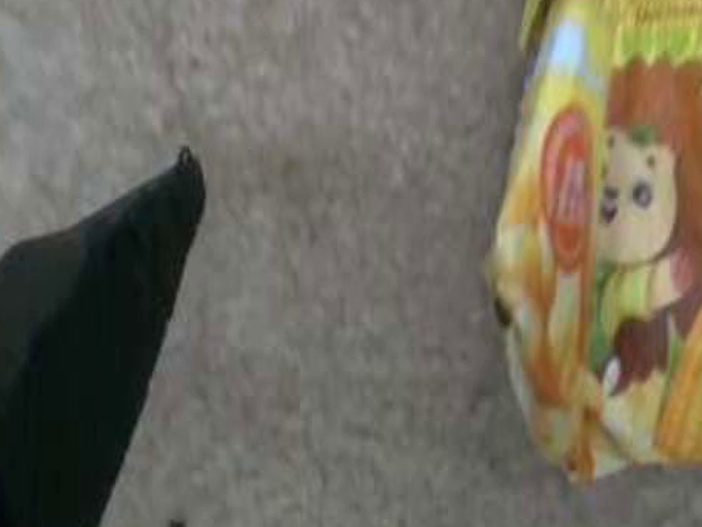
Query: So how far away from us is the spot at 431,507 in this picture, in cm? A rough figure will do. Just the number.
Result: 20
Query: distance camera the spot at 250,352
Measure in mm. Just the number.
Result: 214
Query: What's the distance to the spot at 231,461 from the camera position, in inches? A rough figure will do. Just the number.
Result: 8
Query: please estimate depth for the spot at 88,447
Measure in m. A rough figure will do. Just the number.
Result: 0.10
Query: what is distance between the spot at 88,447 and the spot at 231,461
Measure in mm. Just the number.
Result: 114
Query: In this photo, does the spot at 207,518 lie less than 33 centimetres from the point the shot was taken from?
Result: Yes
